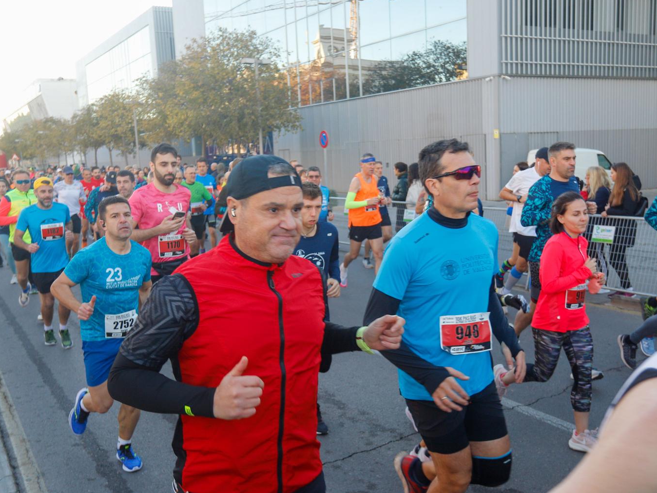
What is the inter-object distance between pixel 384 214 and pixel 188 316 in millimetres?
10316

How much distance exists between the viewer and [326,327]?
265 centimetres

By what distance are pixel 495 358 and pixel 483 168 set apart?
64.3ft

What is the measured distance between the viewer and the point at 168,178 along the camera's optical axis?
695 centimetres

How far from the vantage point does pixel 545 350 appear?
476 centimetres

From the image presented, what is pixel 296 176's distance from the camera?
94.6 inches

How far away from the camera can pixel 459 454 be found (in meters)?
3.10

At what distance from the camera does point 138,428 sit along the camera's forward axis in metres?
5.64

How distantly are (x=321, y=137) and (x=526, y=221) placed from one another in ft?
55.3

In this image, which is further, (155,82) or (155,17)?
(155,17)

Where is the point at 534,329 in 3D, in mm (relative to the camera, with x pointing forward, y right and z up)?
(4843, 1465, -593)

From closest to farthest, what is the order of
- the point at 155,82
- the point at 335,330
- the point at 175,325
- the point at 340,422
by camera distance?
1. the point at 175,325
2. the point at 335,330
3. the point at 340,422
4. the point at 155,82

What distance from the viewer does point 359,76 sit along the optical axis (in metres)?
31.9

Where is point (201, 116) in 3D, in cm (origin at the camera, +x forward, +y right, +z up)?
(3294, -602, 615)

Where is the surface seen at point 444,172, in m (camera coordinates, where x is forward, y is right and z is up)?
(3.34, 0.56, 0.36)

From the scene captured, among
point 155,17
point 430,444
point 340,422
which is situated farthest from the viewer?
point 155,17

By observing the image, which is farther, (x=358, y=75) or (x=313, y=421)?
(x=358, y=75)

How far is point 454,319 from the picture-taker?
3.26 m

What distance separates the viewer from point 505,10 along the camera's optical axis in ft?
79.0

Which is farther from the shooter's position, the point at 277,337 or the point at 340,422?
the point at 340,422

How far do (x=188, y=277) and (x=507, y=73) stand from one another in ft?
78.1

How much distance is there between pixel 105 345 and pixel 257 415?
293 centimetres

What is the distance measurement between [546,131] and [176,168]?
68.9 feet
